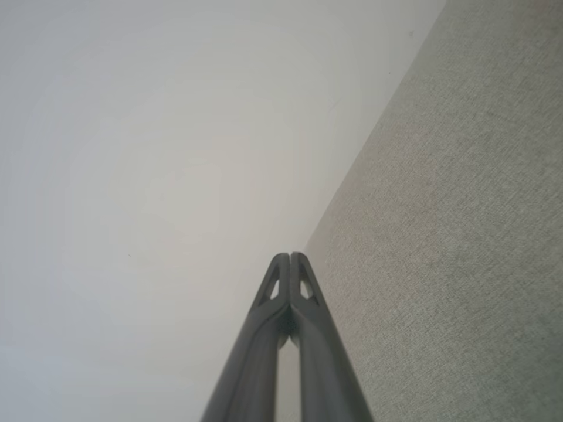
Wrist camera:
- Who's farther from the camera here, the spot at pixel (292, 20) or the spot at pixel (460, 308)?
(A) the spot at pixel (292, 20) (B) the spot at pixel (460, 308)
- A
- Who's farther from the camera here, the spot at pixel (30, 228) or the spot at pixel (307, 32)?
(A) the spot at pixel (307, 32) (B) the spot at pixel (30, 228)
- B
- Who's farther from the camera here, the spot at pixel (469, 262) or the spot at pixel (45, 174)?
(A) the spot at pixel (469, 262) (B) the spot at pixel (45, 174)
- B
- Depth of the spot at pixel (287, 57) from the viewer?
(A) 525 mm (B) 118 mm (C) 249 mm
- A
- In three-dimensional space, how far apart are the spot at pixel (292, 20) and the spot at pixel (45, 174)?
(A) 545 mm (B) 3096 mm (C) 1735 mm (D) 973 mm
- A
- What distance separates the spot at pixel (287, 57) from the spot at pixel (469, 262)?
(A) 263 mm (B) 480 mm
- B
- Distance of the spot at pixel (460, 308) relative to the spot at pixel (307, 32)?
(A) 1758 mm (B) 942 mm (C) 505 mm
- C
